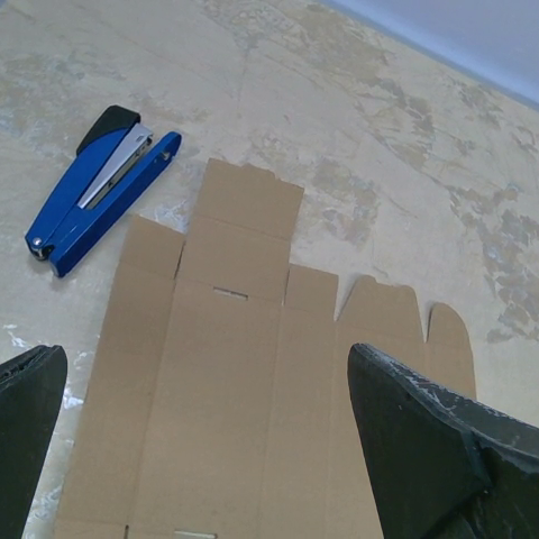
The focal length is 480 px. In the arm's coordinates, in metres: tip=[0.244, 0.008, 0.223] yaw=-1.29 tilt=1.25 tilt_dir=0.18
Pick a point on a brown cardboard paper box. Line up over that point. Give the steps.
Brown cardboard paper box: at (217, 449)
Where the gripper would land: (130, 424)
Offset right in the picture: about 0.064 m
Offset up in the picture: about -0.014 m
Picture right, in the arm's axes = (cos(yaw), sin(yaw)) = (cos(-1.29), sin(-1.29)) = (0.277, -0.961)
Picture up, in the arm's axes = (-sin(yaw), cos(yaw)) = (0.961, 0.277)
Move = offset right * picture right + offset up * picture up = 0.064 * (0.277, -0.961) + (-0.014) * (0.961, 0.277) = (0.004, -0.065) m
Goal = tip + move = (0.244, 0.008) + (0.004, -0.065) = (0.248, -0.057) m
Distance to move = sqrt(0.004^2 + (-0.065)^2) = 0.065 m
Already lined up (within 0.02 m)? 0.065 >= 0.02, so no
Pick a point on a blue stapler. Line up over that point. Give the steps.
Blue stapler: at (115, 168)
Where the gripper would land: (130, 424)
Offset right in the picture: about -0.030 m
Offset up in the picture: about 0.190 m
Picture right, in the arm's axes = (cos(yaw), sin(yaw)) = (cos(-1.29), sin(-1.29)) = (0.277, -0.961)
Picture up, in the arm's axes = (-sin(yaw), cos(yaw)) = (0.961, 0.277)
Move = offset right * picture right + offset up * picture up = -0.030 * (0.277, -0.961) + 0.190 * (0.961, 0.277) = (0.174, 0.081) m
Goal = tip + move = (0.244, 0.008) + (0.174, 0.081) = (0.418, 0.089) m
Distance to move = sqrt(0.174^2 + 0.081^2) = 0.192 m
Already lined up (within 0.02 m)? 0.192 >= 0.02, so no
